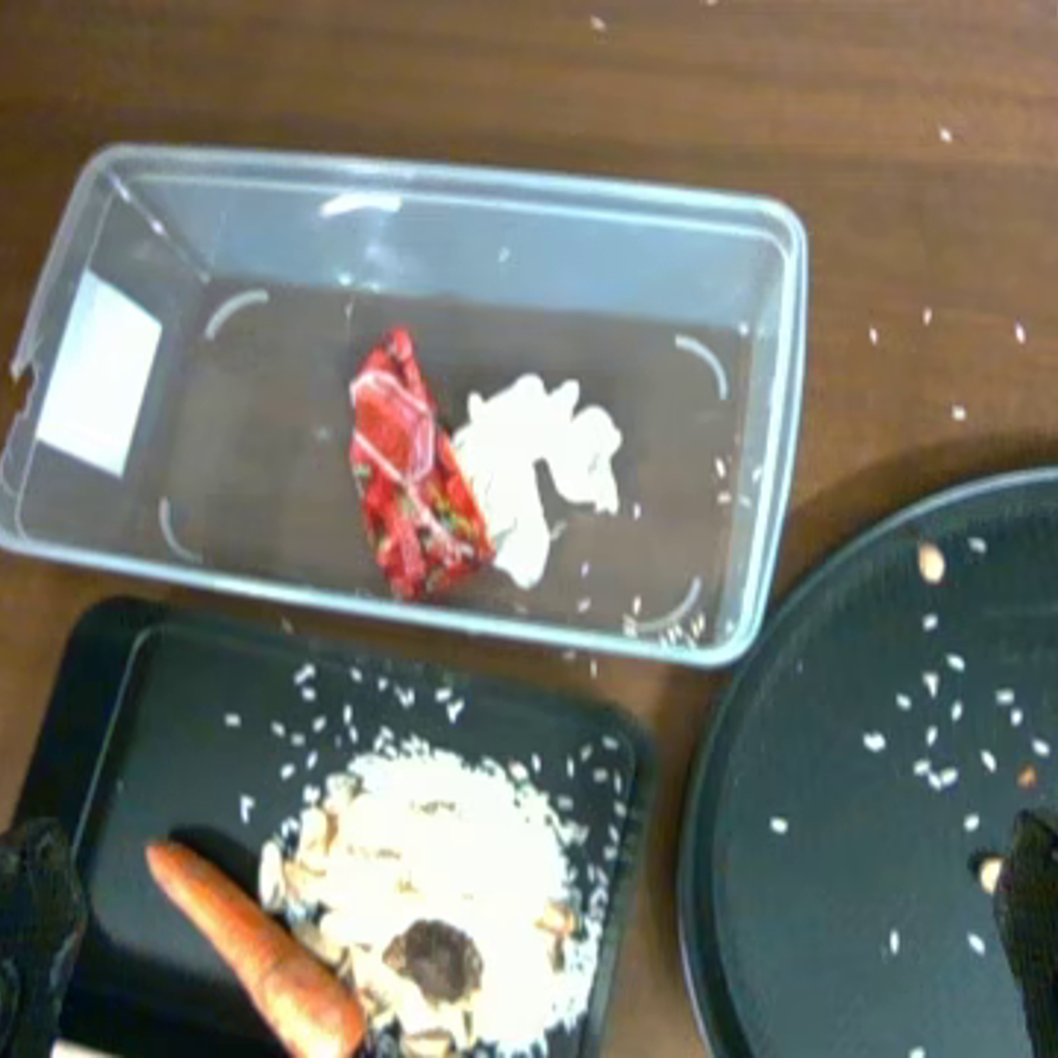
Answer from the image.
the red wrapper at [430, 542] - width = 1.9 inches
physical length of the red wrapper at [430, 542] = 4.5 inches
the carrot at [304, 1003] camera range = 15.4 inches
